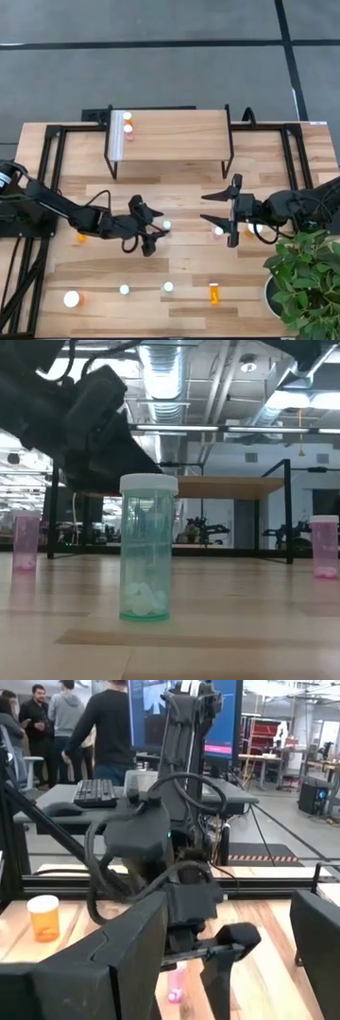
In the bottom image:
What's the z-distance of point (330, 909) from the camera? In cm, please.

8.3

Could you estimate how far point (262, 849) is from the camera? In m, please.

3.302

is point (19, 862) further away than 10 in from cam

yes

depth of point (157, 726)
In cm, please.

115.2

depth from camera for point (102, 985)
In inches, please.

2.2

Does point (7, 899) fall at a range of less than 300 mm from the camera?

no

